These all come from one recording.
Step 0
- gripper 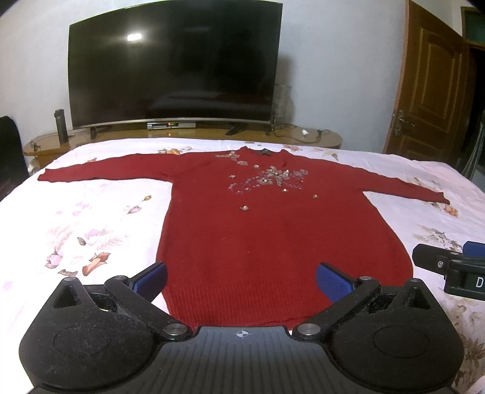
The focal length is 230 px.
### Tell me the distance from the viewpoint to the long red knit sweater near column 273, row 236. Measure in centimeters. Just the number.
35.3

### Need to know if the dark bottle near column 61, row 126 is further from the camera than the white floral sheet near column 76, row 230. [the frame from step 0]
yes

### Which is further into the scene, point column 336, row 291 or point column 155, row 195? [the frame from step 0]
point column 155, row 195

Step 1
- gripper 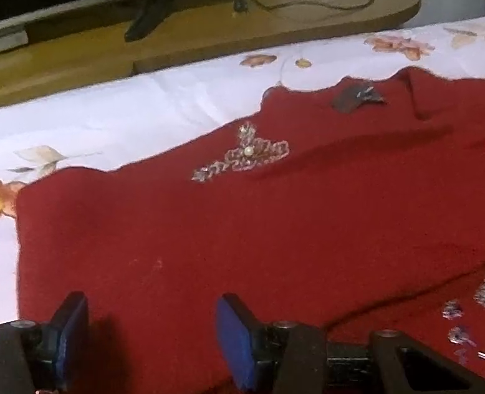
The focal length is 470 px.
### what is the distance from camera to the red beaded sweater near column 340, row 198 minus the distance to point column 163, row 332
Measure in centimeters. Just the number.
7.2

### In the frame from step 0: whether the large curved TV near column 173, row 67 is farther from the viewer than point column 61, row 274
yes

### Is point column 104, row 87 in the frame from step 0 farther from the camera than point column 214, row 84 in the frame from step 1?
yes

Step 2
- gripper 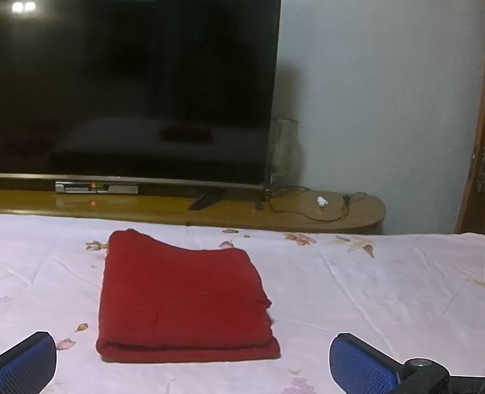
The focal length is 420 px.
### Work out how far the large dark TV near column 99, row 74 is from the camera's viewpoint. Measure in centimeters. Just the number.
117.7

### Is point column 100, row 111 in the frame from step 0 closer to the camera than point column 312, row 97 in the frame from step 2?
yes

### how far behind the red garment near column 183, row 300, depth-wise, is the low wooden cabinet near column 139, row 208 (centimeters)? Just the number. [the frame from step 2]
67.4

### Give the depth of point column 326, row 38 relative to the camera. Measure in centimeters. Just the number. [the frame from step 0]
108.1

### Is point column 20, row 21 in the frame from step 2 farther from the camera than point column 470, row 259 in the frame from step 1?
yes

